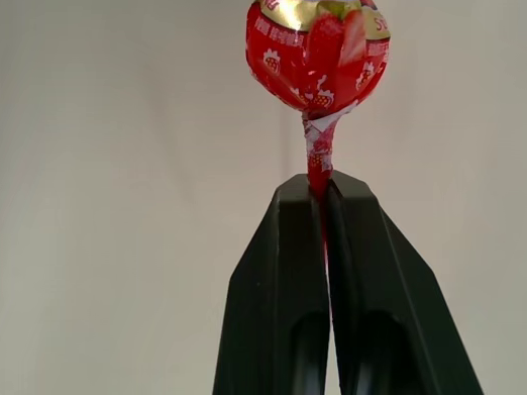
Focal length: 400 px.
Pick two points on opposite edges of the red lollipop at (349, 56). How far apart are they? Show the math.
Actual size: about 2.7 cm
Edge pixels: (277, 97), (390, 34)
Apparent size = sqrt((390 - 277)^2 + (97 - 34)^2) = 129 px
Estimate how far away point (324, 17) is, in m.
0.07
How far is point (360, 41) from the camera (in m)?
0.08
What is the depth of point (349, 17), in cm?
7.6
